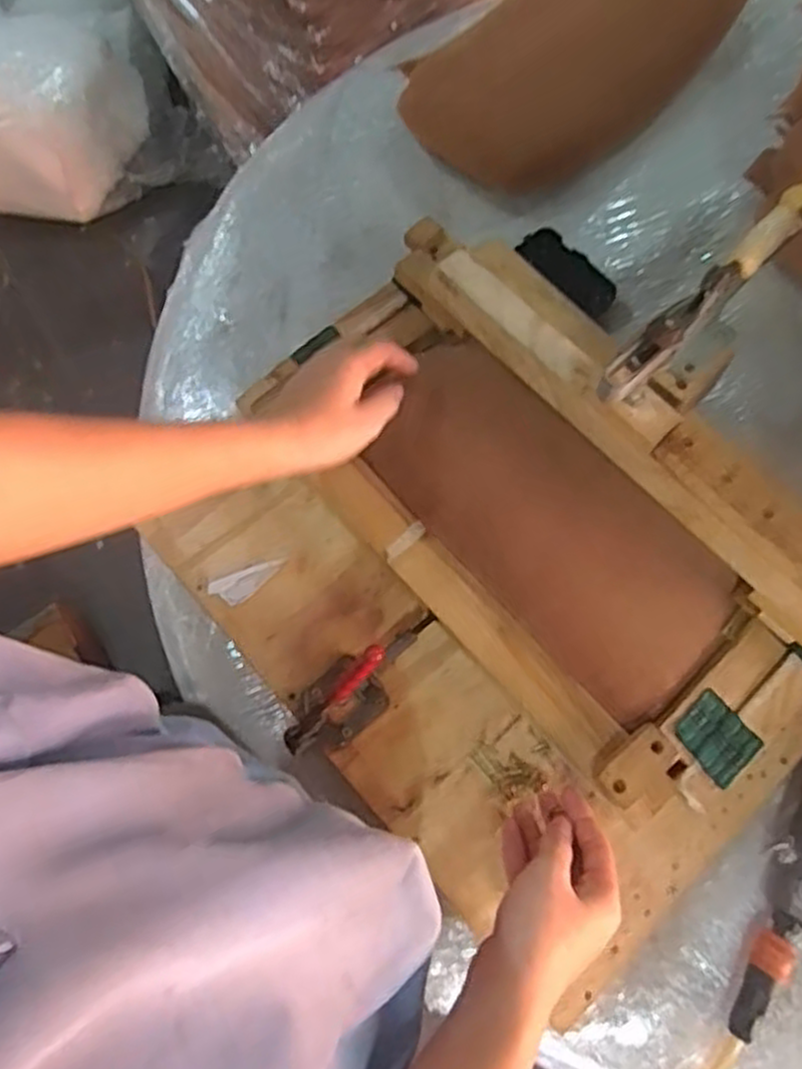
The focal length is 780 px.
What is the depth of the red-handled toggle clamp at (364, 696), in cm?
61.1
